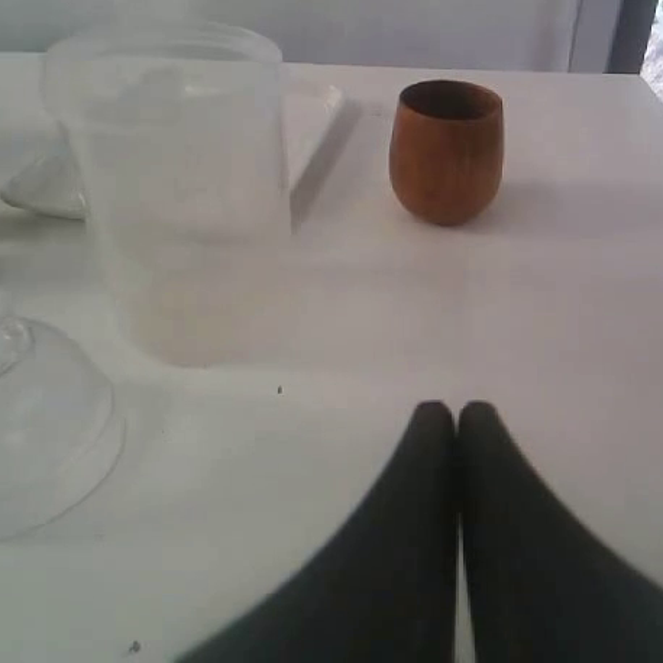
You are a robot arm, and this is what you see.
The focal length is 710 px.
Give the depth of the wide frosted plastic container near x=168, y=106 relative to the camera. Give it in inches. about 11.6 inches
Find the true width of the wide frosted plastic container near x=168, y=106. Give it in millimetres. about 86 millimetres
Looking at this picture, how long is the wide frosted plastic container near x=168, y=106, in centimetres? about 16.6 centimetres
